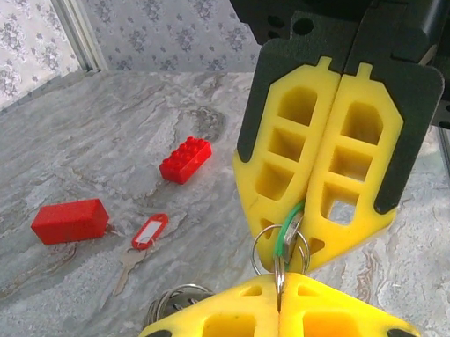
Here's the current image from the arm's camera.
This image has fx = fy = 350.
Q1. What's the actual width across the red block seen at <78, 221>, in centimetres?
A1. Best guess: 3.8 centimetres.

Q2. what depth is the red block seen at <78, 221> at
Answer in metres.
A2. The depth is 0.335 metres.

